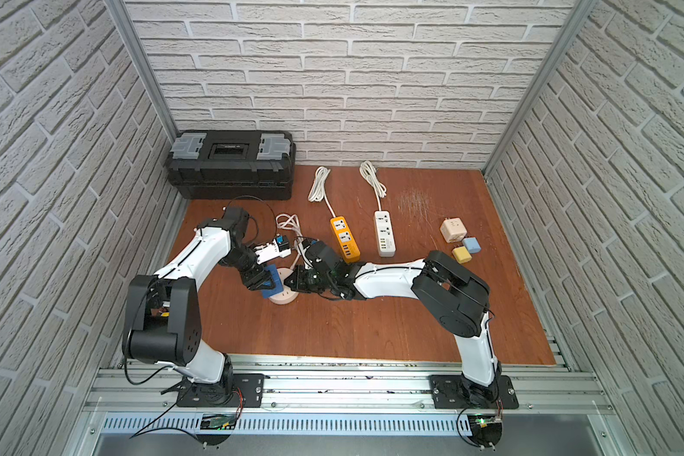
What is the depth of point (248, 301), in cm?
89.4
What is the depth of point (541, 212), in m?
0.968
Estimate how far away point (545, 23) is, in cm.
85.0
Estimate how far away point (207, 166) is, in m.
1.009
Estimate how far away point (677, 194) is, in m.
0.592
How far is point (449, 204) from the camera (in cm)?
113.7
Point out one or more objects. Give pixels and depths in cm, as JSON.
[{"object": "orange power strip", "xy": [349, 245], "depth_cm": 98.1}, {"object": "yellow charger plug", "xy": [461, 255], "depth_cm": 97.6}, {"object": "white power strip", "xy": [387, 247], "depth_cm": 98.1}, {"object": "beige plug adapter", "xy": [453, 229], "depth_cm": 99.7}, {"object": "black plastic toolbox", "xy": [242, 165], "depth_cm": 100.6}, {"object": "orange strip white cable", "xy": [317, 194], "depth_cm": 110.1}]
